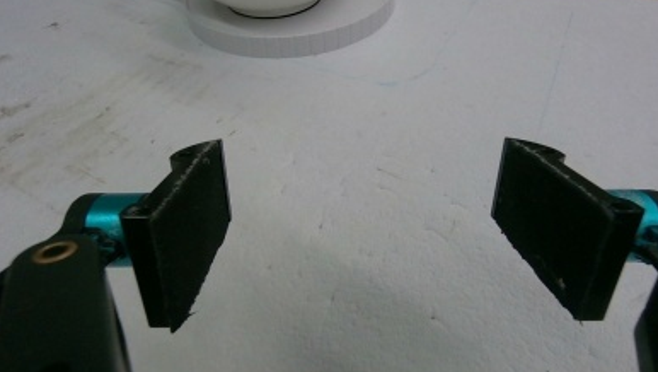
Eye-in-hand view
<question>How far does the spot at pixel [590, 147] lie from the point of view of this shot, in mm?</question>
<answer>185 mm</answer>
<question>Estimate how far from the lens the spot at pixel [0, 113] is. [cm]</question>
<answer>22.7 cm</answer>
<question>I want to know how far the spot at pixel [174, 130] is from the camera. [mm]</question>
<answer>207 mm</answer>
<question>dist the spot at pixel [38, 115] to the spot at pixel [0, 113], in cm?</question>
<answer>2.5 cm</answer>
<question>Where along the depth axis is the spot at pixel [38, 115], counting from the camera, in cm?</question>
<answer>22.4 cm</answer>
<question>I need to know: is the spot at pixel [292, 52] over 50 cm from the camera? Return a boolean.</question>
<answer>false</answer>
